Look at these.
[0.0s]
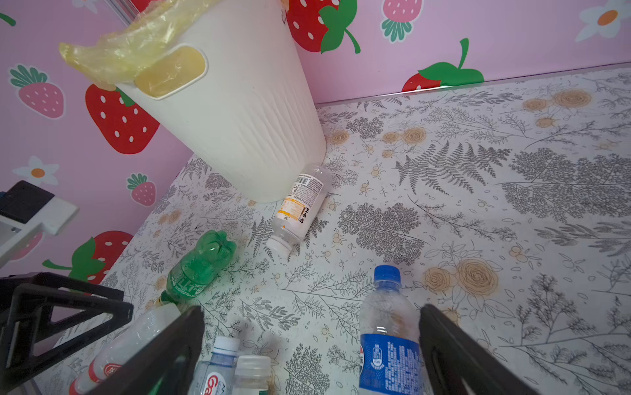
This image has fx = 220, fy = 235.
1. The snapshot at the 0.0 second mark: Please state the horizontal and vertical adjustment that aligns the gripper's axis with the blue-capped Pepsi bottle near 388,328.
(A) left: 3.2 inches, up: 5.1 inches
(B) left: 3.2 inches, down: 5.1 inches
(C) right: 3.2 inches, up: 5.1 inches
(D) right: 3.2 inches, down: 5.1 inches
D
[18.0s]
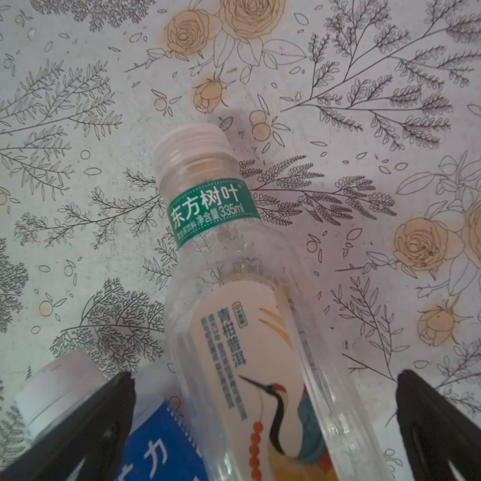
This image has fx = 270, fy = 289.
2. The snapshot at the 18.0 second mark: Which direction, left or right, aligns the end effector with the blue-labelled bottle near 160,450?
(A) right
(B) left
B
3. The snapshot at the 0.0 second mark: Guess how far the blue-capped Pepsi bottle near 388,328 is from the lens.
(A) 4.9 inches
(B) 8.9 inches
B
